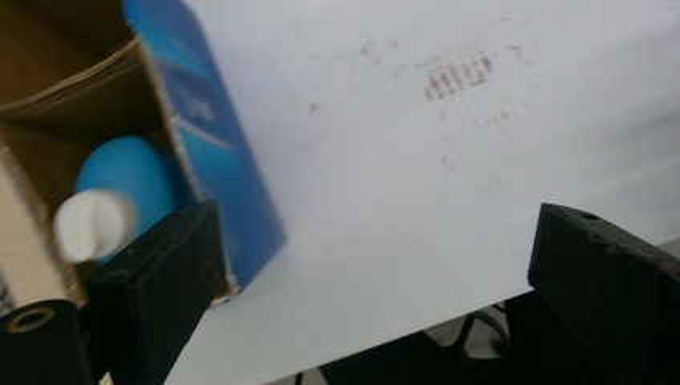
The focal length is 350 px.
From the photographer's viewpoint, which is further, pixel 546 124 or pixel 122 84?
pixel 546 124

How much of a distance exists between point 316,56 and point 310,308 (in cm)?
25.9

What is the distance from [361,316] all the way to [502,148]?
232 mm

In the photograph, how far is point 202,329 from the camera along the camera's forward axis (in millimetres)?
367

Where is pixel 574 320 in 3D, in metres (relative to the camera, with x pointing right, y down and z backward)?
(0.054, 0.029, -0.079)

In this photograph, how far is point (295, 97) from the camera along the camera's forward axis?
0.346 meters

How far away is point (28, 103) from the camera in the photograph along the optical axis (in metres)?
0.192

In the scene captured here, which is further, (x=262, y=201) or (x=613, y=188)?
(x=613, y=188)

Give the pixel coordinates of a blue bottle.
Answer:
[129,188]

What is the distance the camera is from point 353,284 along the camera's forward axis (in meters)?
0.368

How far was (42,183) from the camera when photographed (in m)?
0.197

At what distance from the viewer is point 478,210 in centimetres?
36.8

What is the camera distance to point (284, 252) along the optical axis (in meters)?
0.361

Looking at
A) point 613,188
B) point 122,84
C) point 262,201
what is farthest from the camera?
point 613,188

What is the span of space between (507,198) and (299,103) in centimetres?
23.9

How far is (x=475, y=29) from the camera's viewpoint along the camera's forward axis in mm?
347

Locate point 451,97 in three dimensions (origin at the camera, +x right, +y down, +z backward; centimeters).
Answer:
(11.5, -9.8, -35.3)

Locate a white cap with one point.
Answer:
(92, 223)

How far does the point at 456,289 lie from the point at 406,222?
9.3 cm
